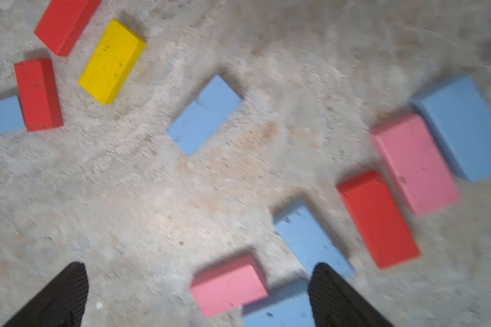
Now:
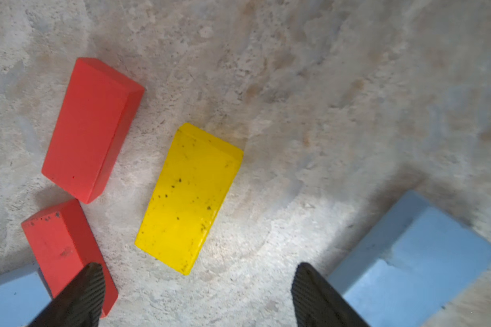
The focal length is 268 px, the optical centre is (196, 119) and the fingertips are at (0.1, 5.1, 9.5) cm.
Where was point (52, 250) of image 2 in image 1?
[29, 81]
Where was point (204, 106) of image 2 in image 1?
[131, 15]
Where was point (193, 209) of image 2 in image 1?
[112, 64]
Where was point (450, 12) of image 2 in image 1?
out of view
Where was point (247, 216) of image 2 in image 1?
[143, 82]
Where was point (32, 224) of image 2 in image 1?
[21, 64]
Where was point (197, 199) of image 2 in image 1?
[115, 58]
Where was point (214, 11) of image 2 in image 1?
out of view
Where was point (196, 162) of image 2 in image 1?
[118, 37]
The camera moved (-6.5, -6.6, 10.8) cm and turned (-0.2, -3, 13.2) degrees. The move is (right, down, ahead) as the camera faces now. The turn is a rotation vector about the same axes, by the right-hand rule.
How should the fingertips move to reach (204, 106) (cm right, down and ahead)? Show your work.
Same point in image 1: (131, 15)
Lens distortion: small
Corrected for the turn = (131, 15) rotated by (0.2, 3, -13.2) degrees = (124, 31)
Shift in x = 124 - 204 = -80 px
Pixels from centre = 124 - 196 = -72 px
Depth = (focal length * move right - pixels from centre * move ahead) / shift = (268 * (-6.5) - (-72) * 10.8) / (-80) = (-1742 - (-777.6)) / (-80) = -964.4 / (-80) = 12.1 cm
Right of the camera = (x - centre x) * depth / focal length = (204 - 196) * 12.1 / 268 = 0.4 cm
Down from the camera = (y - centre y) * depth / focal length = (106 - 119) * 12.1 / 268 = -0.6 cm
Offset = (right, down, depth) - fingertips = (0.4, -0.6, 12.1) - (0.1, 5.1, 9.5) = (0.3, -5.7, 2.6) cm
Between the fingers? no
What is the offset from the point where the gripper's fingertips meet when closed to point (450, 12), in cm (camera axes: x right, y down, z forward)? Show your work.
Same point in image 1: out of view, so can't triangulate
Depth ~ 9.5 cm
Right of the camera ~ 9.1 cm
Down from the camera ~ -3.6 cm
Offset = (right, down, depth) - fingertips = (9.1, -3.6, 9.5) - (0.1, 5.1, 9.5) = (9.0, -8.7, 0.0) cm
Between the fingers? no
